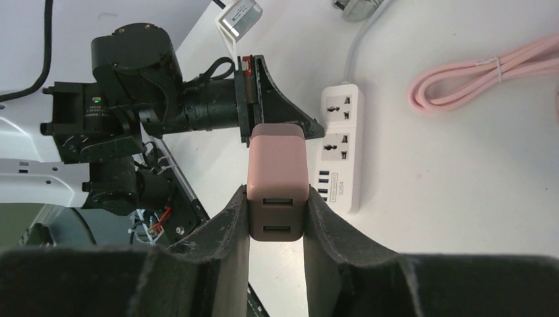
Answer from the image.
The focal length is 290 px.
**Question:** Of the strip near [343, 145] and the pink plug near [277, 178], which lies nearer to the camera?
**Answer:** pink plug

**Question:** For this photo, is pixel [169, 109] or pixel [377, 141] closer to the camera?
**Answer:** pixel [169, 109]

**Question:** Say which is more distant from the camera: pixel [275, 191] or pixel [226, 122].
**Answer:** pixel [226, 122]

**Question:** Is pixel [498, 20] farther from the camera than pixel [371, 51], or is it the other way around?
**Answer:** pixel [371, 51]

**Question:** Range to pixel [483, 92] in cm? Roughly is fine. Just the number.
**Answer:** 30

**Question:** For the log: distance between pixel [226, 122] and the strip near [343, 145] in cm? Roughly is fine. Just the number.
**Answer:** 14

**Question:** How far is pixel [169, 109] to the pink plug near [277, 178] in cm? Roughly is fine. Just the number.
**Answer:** 21

